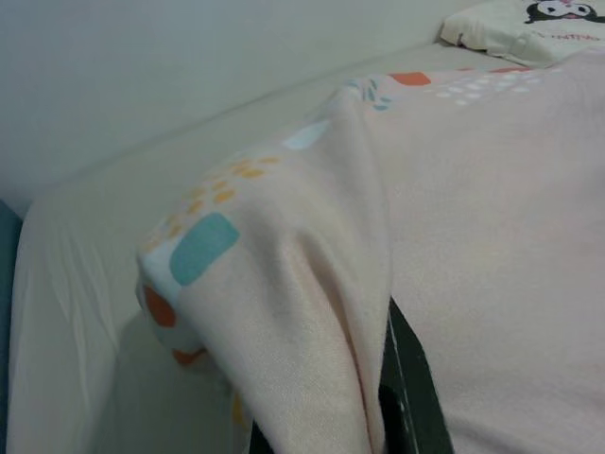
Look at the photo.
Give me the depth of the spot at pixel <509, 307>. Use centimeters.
10.9
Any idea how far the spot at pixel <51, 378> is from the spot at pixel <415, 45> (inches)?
40.5
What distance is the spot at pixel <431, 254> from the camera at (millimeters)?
115
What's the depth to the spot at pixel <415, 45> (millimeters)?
1000
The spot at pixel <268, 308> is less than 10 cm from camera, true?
yes
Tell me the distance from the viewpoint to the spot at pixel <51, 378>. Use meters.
0.487
